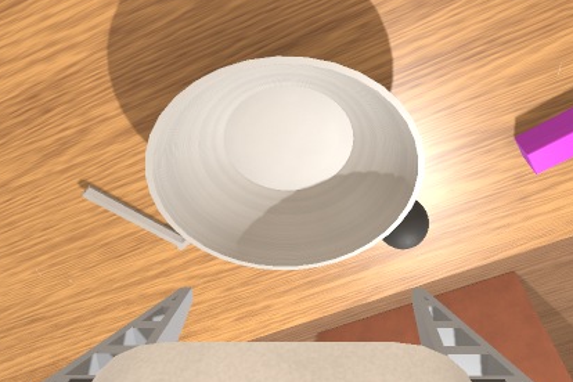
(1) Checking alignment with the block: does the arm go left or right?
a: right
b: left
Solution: a: right
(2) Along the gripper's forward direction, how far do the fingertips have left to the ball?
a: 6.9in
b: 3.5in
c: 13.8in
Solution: b: 3.5in
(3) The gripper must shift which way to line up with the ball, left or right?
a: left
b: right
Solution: b: right
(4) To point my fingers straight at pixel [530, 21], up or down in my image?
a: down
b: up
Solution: b: up
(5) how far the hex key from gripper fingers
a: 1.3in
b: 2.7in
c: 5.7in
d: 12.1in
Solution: c: 5.7in
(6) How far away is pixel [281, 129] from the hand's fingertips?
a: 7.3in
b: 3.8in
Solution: b: 3.8in
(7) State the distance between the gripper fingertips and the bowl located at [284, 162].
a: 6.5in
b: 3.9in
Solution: b: 3.9in
